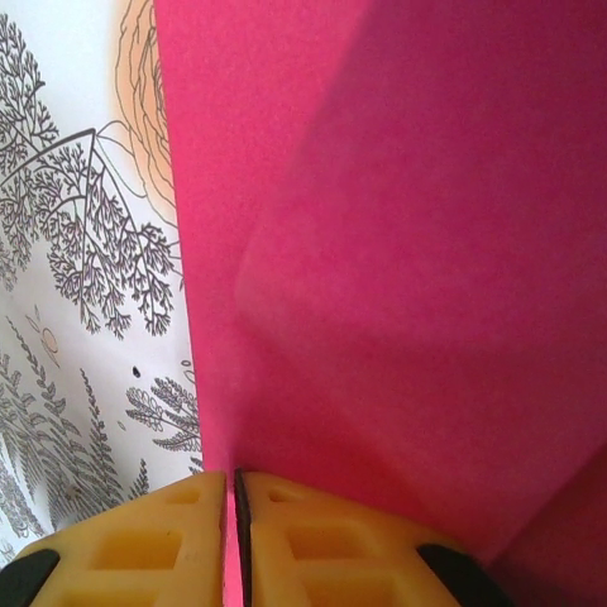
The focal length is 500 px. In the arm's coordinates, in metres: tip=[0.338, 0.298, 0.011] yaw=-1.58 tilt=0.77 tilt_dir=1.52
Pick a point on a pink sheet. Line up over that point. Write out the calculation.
Pink sheet: at (402, 176)
Where the gripper would land: (243, 486)
Gap right in the image ≈ 0.025 m
Gap up in the image ≈ 0.060 m
Image right, in the arm's axes = (cos(yaw), sin(yaw)) = (cos(-1.58), sin(-1.58)) = (-0.009, -1.000)
Image up, in the arm's axes = (-sin(yaw), cos(yaw)) = (1.000, -0.009)
Move = gap right × image right + gap up × image up = 0.025 × (-0.009, -1.000) + 0.060 × (1.000, -0.009) = (0.060, -0.026) m
Goal = tip + move = (0.338, 0.298) + (0.060, -0.026) = (0.398, 0.272) m
Distance to move = √(0.060² + (-0.026)²) = 0.065 m
Already lined up (within 0.02 m)? 0.065 ≥ 0.02, so no
